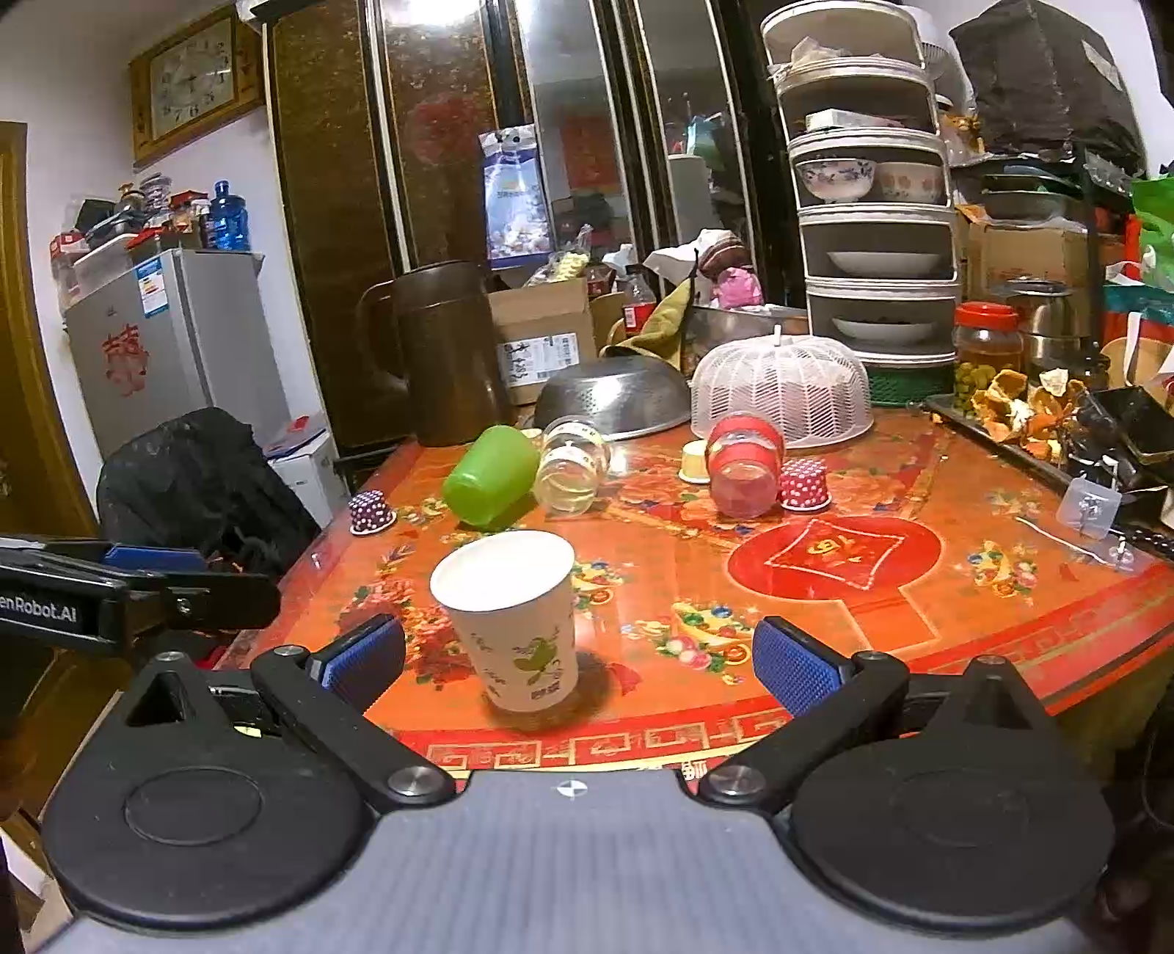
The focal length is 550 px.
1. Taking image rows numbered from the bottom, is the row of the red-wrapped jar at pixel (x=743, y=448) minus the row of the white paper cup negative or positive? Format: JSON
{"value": "positive"}
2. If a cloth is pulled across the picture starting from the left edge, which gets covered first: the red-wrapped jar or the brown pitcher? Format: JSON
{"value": "the brown pitcher"}
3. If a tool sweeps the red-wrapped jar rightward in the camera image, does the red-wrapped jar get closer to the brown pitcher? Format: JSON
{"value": "no"}
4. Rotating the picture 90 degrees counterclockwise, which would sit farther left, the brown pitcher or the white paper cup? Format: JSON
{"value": "the brown pitcher"}
